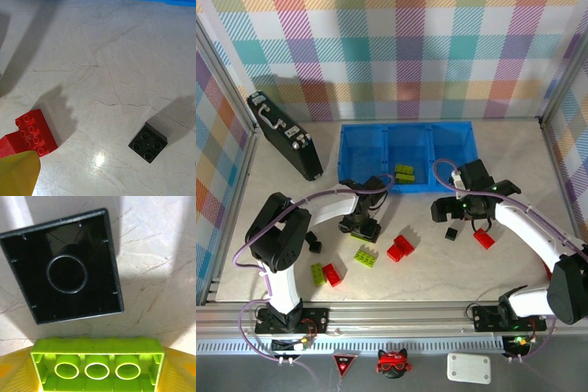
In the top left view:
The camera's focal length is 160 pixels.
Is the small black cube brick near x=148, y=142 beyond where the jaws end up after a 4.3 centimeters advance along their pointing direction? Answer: yes
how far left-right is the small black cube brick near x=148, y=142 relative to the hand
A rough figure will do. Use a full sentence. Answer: For the fingers to line up with the small black cube brick near x=148, y=142, the hand should shift 3 centimeters to the right.
